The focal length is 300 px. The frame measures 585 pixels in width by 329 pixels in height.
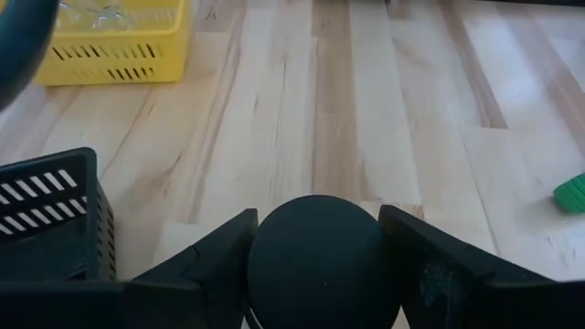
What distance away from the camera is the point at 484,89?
27.8cm

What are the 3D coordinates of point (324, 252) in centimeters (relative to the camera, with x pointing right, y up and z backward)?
(0.9, -2.5, -8.5)

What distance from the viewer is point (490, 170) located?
8.96 inches

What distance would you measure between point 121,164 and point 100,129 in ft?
0.14

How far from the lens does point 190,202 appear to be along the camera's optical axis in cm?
20.5

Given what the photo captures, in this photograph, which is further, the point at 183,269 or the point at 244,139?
the point at 244,139

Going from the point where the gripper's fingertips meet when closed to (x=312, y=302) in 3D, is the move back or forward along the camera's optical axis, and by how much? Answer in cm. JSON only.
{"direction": "back", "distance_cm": 3.0}

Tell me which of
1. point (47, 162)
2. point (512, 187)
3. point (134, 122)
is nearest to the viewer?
point (47, 162)

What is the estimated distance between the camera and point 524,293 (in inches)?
1.88

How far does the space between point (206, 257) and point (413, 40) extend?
12.94 inches

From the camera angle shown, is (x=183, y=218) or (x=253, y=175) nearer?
(x=183, y=218)

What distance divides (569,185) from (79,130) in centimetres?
36.5

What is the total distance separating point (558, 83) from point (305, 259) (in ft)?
1.12

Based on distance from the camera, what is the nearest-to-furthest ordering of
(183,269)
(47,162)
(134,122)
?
(183,269), (47,162), (134,122)

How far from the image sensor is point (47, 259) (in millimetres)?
170

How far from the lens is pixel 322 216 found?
9.1 cm

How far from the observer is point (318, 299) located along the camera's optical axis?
0.08 metres

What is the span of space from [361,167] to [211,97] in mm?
143

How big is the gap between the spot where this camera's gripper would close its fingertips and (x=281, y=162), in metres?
0.12

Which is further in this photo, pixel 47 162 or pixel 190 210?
pixel 190 210

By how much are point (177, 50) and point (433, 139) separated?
0.730 ft

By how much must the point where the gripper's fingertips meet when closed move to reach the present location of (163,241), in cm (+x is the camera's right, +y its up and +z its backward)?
(-9.5, -2.9, -8.0)

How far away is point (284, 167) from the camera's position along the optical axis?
22.3cm

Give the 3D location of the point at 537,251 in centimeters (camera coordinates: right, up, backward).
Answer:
(16.1, -5.6, -19.3)

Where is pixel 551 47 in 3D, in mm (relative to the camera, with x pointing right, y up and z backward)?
(278, 129, -317)

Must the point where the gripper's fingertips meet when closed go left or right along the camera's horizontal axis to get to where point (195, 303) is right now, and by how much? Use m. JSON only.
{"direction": "left", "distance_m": 0.028}

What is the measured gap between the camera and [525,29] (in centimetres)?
33.4
